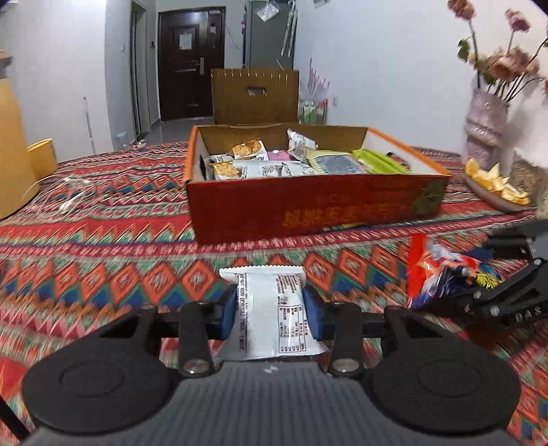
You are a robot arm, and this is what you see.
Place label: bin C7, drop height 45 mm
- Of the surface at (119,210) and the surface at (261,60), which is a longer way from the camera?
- The surface at (261,60).
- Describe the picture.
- Black grippers are near a white packet and a red packet on a cloth-covered table, with an open box of assorted packets behind them.
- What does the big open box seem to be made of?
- It seems to be made of wood.
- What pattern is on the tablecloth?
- It has rows of small pale diamond-like shapes on dark and reddish bands.
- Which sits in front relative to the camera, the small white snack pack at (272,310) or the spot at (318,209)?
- The small white snack pack.
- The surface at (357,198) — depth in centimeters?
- 25.0 cm.
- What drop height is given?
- 45 mm
